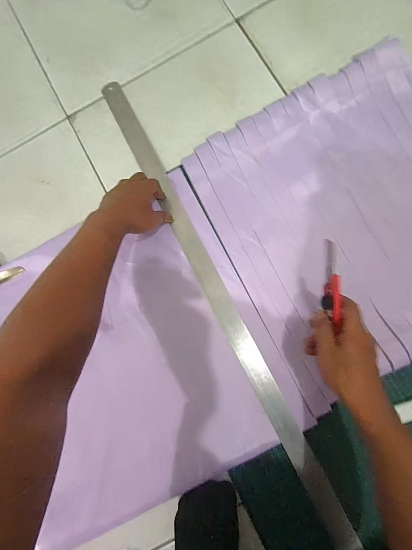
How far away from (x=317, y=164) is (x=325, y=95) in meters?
0.129

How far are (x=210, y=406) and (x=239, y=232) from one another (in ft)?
1.003

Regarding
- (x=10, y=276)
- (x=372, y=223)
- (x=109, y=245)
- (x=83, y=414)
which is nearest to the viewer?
(x=109, y=245)

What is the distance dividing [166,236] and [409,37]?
59.5cm

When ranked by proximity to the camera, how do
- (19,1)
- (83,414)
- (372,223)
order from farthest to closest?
(19,1), (372,223), (83,414)

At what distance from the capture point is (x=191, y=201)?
46.4 centimetres

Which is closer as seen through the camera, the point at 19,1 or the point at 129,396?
the point at 129,396

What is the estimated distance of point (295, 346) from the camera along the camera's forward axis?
407mm

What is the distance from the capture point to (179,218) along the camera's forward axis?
46.2cm

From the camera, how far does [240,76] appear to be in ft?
1.640

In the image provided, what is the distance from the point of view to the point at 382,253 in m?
0.417

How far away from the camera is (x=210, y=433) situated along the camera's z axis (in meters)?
0.397

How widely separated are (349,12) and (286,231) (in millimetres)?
444

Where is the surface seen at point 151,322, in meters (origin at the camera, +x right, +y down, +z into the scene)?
(-0.099, 0.087, 0.440)

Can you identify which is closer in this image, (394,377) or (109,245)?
(109,245)

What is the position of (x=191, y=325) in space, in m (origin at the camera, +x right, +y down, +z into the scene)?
(-0.026, 0.092, 0.441)

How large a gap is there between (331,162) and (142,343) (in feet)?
1.524

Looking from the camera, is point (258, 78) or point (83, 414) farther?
point (258, 78)

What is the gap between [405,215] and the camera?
0.422 m

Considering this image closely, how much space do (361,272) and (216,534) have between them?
487 mm

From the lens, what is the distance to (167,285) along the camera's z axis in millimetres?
448

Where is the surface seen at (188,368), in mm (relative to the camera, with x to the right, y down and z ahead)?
(-32, 166, 428)

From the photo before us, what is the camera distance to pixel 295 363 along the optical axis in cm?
40.2
